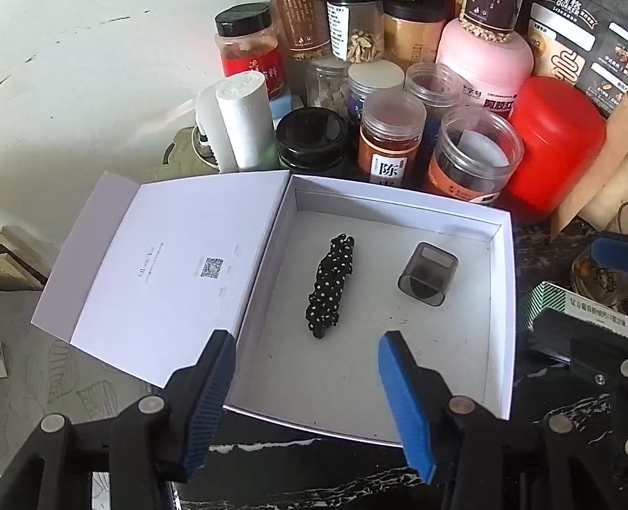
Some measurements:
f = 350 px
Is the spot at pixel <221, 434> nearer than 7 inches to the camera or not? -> Nope
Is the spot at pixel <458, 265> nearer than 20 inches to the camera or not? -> Yep
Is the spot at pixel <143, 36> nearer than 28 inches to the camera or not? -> Yep
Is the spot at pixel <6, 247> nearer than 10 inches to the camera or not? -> Nope
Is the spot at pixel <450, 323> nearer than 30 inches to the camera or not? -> Yep
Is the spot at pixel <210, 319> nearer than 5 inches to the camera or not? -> Nope
